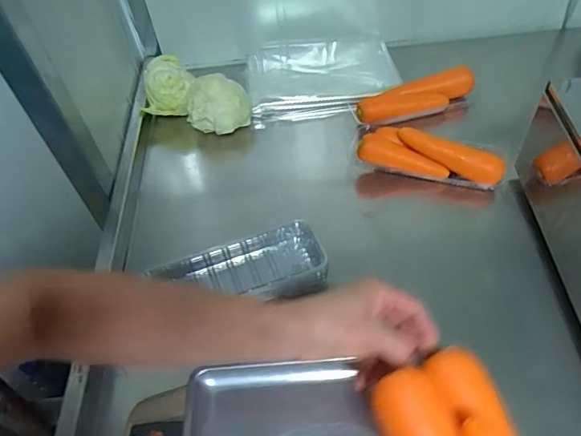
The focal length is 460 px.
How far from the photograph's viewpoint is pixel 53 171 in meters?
0.695

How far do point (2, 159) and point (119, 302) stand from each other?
482mm

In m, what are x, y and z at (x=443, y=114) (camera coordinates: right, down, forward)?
(0.280, -0.190, 0.848)

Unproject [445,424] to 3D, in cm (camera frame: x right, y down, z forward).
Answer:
(10.5, 14.0, 31.4)

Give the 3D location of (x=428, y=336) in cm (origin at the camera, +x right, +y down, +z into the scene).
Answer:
(11.5, 9.9, 38.8)

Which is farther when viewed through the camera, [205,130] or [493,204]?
[205,130]

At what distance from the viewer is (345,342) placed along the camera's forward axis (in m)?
0.353

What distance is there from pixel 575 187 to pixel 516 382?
32.9cm

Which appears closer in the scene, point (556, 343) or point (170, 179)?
point (556, 343)

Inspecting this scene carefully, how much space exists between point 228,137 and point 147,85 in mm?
166

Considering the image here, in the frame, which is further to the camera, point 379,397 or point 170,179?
point 170,179

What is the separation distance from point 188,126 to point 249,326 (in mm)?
586

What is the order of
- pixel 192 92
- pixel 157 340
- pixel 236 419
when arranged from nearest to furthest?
pixel 157 340
pixel 236 419
pixel 192 92

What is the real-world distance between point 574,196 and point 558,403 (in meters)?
0.315

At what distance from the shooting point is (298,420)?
0.420 meters

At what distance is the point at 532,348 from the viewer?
1.759 feet

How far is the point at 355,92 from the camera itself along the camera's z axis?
35.53 inches

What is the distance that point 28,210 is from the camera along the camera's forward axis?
0.768m

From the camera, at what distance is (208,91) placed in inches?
30.23

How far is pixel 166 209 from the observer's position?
1.319m

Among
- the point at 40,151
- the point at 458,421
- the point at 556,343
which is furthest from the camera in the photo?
the point at 40,151

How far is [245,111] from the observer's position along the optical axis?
79.4cm

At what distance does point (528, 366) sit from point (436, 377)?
0.257 metres
